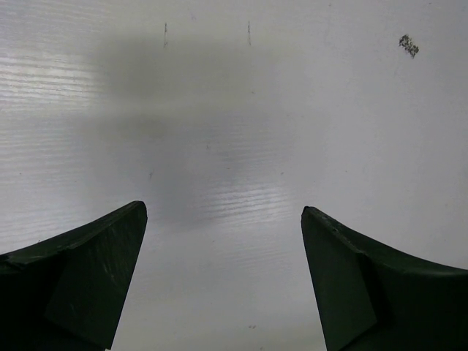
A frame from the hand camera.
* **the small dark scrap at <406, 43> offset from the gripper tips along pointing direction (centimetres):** 20
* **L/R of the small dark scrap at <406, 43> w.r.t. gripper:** right
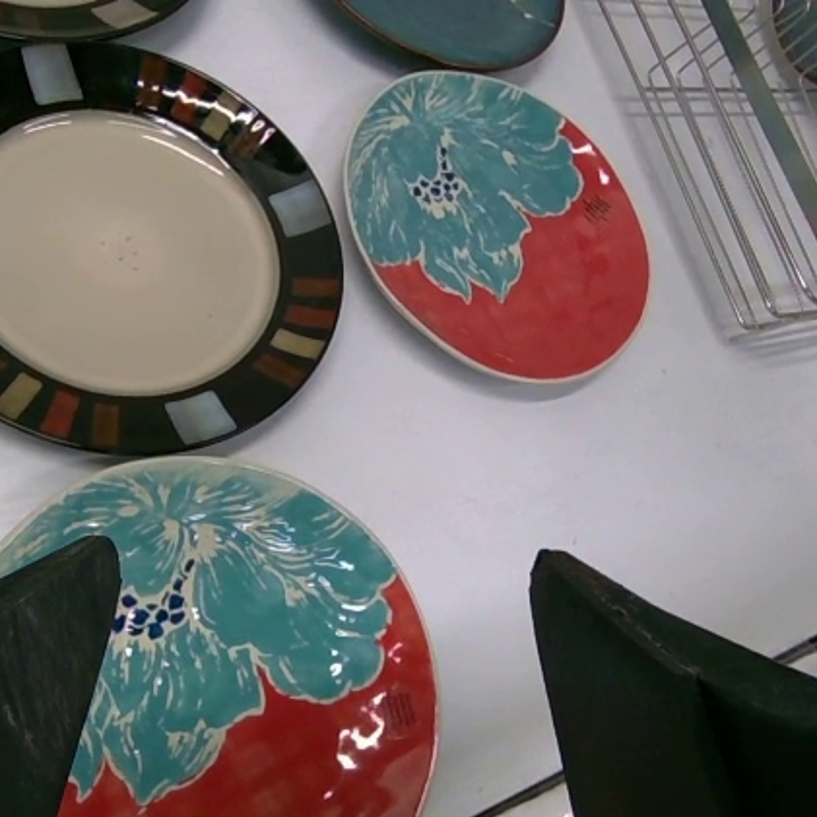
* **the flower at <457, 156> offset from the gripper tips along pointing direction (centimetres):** 38
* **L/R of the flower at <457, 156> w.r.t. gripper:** right
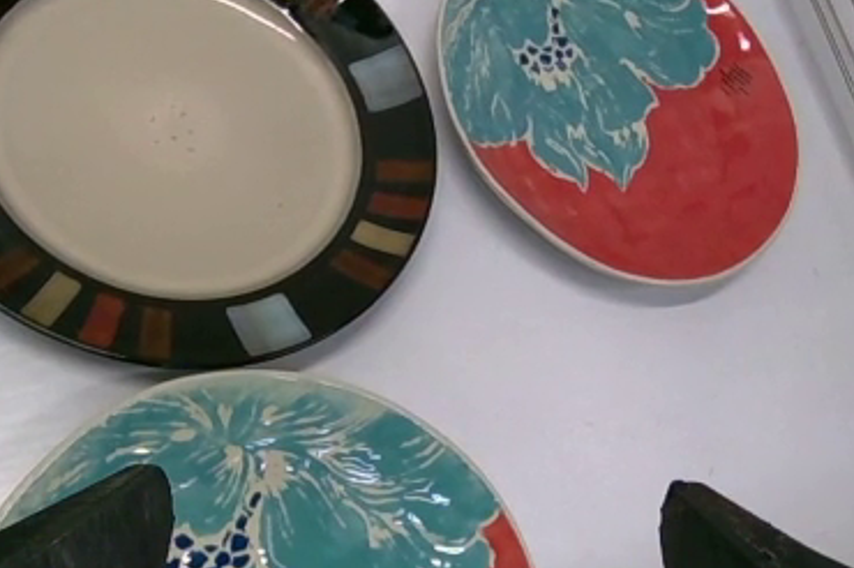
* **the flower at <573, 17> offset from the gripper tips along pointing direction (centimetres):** 38
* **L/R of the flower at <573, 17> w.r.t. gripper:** right
